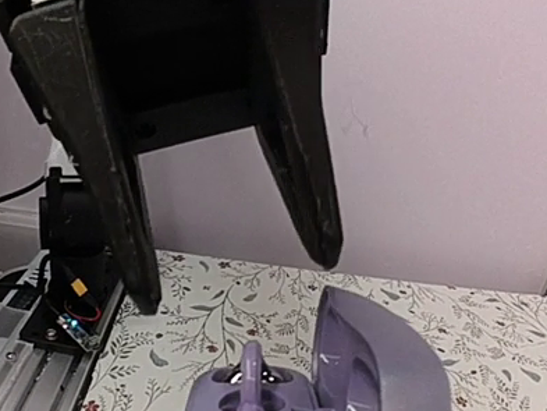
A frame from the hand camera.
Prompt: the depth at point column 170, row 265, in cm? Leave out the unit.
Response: 61.7

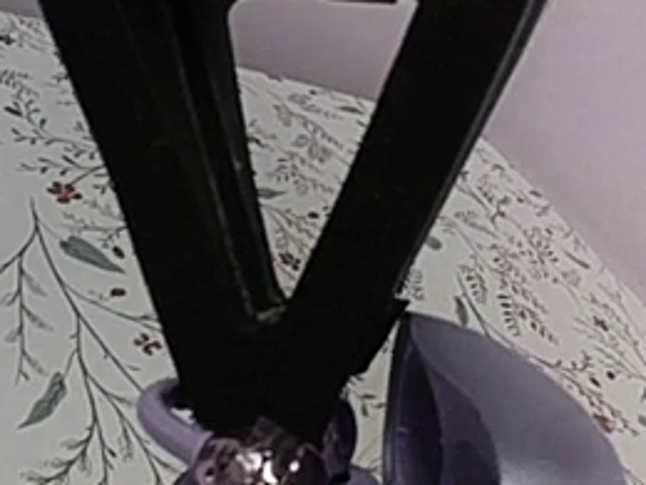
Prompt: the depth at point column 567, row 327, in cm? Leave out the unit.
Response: 54.7

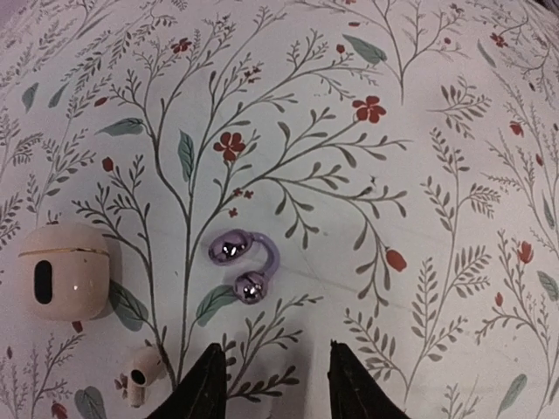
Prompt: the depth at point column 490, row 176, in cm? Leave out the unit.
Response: 13.3

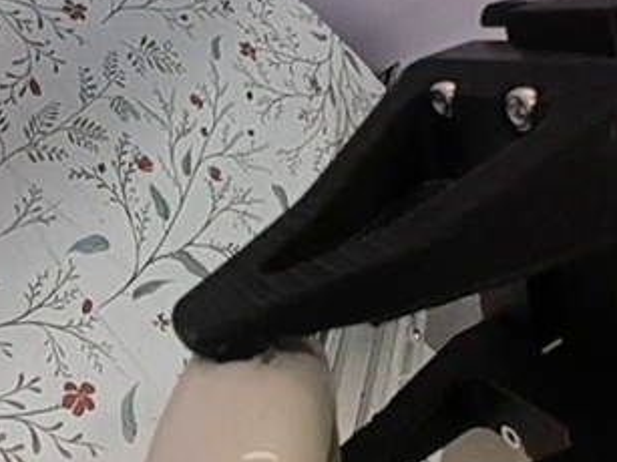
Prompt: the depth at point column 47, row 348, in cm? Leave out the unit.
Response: 30.1

